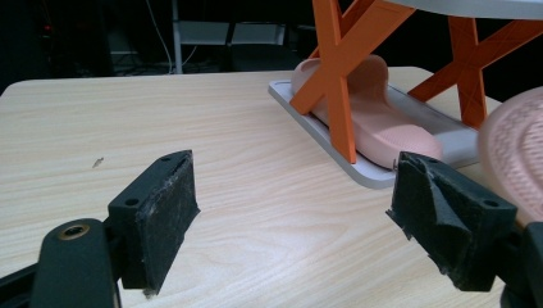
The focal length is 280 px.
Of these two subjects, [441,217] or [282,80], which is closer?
[441,217]

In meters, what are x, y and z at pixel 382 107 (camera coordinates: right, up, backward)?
(0.143, 0.060, -0.358)

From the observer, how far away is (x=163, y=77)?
0.454 metres

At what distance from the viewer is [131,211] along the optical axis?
64 millimetres

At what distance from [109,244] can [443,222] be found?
8.4cm

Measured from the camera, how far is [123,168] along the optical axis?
0.869 ft

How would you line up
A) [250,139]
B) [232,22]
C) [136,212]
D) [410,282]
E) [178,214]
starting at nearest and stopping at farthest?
[136,212] < [178,214] < [410,282] < [250,139] < [232,22]

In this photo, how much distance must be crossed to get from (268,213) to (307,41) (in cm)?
229.7

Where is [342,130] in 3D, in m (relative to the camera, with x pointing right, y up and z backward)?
(0.075, 0.025, -0.296)

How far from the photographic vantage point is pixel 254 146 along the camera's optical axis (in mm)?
320

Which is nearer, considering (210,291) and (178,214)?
(178,214)

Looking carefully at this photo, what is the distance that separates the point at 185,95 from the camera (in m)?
0.407

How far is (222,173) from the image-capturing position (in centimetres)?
27.5

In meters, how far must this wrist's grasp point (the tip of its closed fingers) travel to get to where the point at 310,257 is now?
0.121

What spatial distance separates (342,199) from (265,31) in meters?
1.908

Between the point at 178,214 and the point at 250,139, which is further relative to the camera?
the point at 250,139

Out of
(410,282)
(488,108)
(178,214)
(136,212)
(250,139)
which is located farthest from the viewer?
(488,108)

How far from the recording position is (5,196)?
222mm

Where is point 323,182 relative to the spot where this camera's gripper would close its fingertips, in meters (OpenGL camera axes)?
(0.043, -0.022, -0.168)

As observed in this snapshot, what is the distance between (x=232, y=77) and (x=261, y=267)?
36.6 cm

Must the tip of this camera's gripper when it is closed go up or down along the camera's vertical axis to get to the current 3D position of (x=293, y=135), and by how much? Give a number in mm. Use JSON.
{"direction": "up", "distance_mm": 31}

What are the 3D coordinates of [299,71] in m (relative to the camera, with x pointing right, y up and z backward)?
(0.039, 0.118, -0.396)

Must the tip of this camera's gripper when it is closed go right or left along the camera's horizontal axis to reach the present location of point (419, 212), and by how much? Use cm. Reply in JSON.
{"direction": "right", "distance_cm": 3.6}

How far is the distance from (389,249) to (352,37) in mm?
193

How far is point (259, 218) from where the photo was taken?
0.234m

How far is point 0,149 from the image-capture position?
26.7 cm

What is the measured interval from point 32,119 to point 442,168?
401 mm
